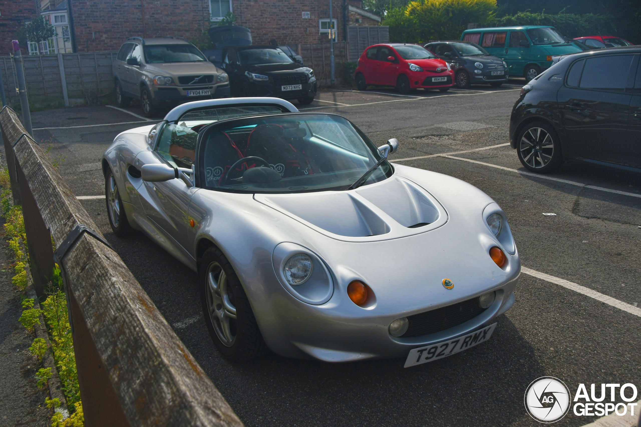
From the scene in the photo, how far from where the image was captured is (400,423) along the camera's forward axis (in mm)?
2520

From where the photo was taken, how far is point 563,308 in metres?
3.57

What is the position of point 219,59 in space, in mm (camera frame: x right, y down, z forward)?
(-3023, -4600, 16344)

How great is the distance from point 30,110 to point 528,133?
1491 centimetres

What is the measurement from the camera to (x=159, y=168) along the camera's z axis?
360cm

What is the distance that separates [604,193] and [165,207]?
4.92m

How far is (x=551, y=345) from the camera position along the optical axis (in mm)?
3129

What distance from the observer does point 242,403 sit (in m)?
2.70

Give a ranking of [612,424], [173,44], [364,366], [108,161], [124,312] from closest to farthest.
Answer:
1. [124,312]
2. [612,424]
3. [364,366]
4. [108,161]
5. [173,44]

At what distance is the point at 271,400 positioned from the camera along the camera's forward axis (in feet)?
8.92

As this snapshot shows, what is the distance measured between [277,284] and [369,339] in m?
0.51

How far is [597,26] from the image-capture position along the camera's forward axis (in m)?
31.1

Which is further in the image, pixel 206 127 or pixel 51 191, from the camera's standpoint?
pixel 206 127

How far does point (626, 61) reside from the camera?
6246 millimetres

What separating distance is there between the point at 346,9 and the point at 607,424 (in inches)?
943

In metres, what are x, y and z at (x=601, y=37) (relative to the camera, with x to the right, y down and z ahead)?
(10.08, -6.32, 19.59)

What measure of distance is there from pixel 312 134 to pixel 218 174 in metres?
0.78

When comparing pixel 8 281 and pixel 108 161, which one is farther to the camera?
pixel 108 161

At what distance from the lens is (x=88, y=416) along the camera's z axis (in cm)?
203

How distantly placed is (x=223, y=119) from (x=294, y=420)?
2.50m

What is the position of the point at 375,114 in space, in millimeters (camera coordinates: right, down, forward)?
(1313, -2386, 13109)

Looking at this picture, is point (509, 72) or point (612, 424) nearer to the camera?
point (612, 424)

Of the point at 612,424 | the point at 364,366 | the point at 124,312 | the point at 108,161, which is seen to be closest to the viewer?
the point at 124,312
